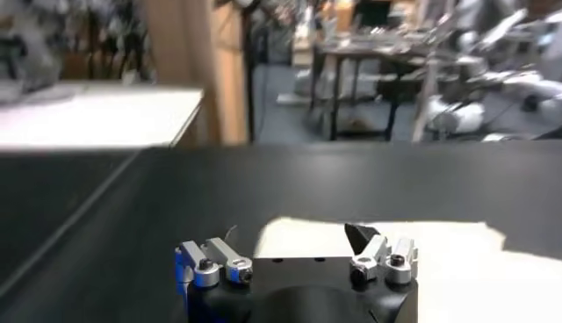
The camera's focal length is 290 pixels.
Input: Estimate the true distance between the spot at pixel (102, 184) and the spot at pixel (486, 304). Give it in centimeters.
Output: 49.4 centimeters
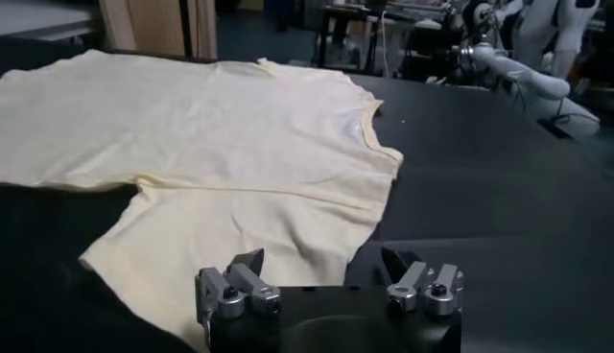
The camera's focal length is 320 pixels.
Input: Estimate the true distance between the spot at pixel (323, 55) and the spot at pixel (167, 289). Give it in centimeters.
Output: 237.3 centimeters
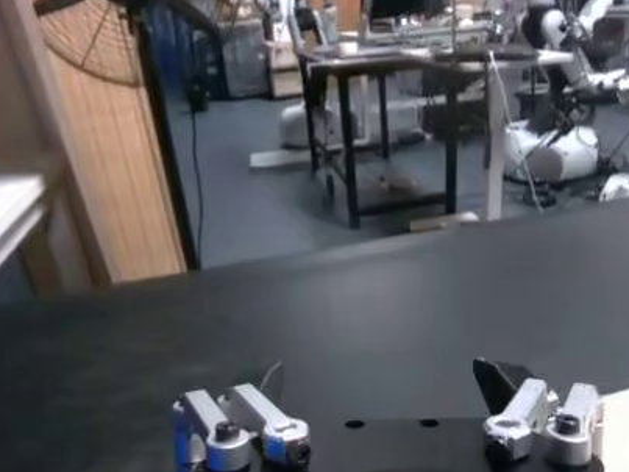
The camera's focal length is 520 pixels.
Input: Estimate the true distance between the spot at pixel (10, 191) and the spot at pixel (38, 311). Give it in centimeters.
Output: 42.9 centimeters
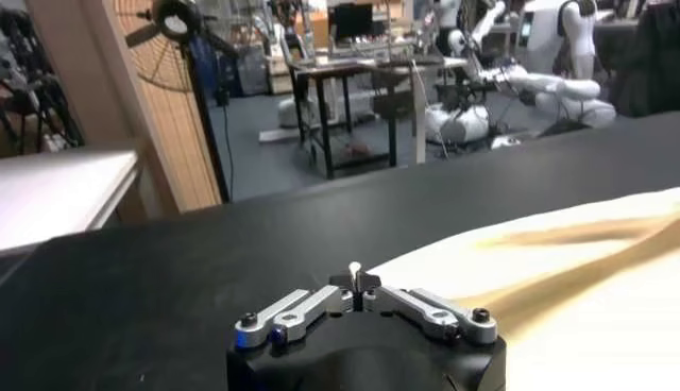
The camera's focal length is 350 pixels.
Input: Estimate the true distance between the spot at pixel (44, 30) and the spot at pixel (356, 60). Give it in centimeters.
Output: 161.2 centimeters
